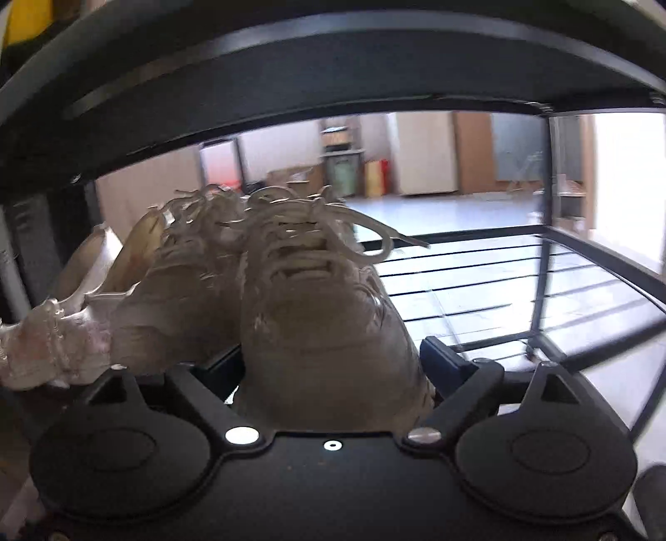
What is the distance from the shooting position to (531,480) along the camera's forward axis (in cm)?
3.7

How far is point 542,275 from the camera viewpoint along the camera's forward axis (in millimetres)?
476

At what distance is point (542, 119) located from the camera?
0.372 m

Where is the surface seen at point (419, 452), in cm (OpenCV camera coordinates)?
(1.7, 3.5, 5.2)

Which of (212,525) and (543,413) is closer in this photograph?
(212,525)

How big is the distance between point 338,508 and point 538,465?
1.48 inches

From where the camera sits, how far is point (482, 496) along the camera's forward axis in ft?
0.123

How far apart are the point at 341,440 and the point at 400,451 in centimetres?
1.2

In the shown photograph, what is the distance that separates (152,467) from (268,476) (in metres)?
0.022

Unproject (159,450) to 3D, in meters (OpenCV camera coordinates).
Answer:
(-0.034, 0.034, 0.046)

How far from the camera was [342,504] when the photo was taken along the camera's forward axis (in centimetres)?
4.0

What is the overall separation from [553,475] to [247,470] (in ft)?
0.185

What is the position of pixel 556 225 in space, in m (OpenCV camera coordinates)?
(0.386, -0.085, 0.433)

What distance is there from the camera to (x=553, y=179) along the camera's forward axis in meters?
0.407

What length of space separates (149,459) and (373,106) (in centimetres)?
41.3

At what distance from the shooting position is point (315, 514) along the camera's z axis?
3.7cm

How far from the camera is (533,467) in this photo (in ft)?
0.131

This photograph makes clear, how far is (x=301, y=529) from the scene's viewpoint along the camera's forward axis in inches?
1.35
